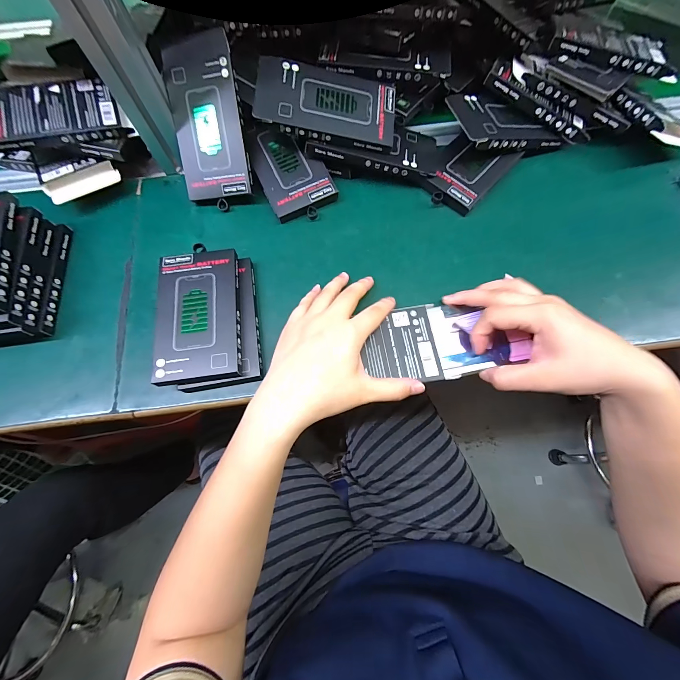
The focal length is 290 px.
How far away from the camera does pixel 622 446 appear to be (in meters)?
0.25

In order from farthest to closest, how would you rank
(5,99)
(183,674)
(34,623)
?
1. (34,623)
2. (5,99)
3. (183,674)

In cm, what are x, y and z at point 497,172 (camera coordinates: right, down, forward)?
(19.4, -20.5, 35.9)

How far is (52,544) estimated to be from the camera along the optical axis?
51.5 centimetres

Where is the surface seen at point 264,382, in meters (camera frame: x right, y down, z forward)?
(-0.064, 0.036, 0.248)

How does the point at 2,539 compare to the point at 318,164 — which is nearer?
the point at 318,164

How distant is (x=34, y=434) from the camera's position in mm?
666

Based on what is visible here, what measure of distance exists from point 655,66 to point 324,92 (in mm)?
382

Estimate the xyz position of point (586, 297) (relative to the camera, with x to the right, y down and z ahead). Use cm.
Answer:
(26.3, -4.6, 31.3)

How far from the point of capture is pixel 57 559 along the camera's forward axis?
1.715 ft

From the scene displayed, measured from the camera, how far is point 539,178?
1.235ft

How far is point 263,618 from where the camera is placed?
1.193ft

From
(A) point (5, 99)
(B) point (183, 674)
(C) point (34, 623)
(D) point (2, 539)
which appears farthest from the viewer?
(C) point (34, 623)

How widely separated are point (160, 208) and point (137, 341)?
17.3 centimetres

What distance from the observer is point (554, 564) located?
800 millimetres

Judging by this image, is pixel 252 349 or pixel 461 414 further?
pixel 461 414

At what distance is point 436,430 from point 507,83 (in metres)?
0.45

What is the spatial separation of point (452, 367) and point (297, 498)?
1.104 ft

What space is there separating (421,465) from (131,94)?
1.778 feet

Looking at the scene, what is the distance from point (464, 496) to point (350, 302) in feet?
1.07

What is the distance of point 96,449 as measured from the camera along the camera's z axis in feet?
2.88

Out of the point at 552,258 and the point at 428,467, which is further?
the point at 428,467

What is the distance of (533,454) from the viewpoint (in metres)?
0.91
